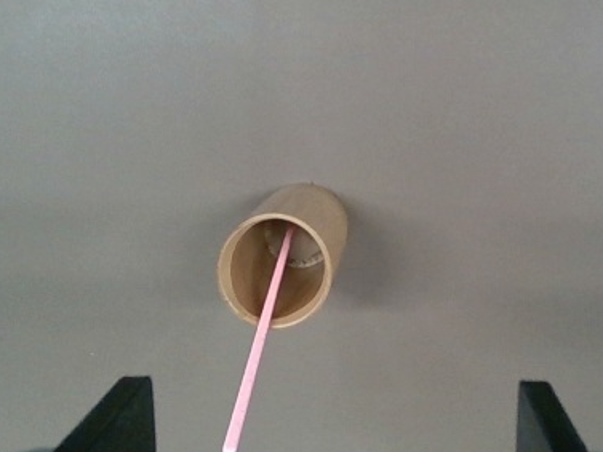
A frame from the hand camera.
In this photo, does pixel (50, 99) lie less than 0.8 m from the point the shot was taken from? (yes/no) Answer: yes
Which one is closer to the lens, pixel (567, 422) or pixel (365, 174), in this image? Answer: pixel (567, 422)
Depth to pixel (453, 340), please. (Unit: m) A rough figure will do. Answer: roughly 0.55 m
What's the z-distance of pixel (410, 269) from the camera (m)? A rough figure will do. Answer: roughly 0.54 m
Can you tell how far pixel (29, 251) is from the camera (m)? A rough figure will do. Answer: roughly 0.60 m
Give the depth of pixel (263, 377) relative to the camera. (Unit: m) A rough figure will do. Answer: roughly 0.59 m
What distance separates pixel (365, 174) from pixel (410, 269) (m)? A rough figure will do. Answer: roughly 0.09 m
